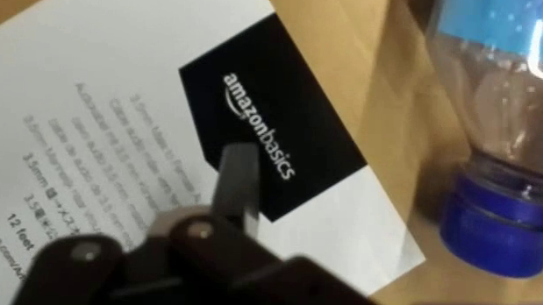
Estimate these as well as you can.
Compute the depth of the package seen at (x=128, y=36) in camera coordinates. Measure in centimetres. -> 20 cm
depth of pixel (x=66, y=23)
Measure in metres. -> 0.20 m
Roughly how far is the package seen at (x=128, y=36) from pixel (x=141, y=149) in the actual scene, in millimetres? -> 36 mm
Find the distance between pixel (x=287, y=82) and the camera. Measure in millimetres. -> 205 mm
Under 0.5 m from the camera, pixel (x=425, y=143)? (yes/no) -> yes
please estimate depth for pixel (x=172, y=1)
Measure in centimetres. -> 20 cm
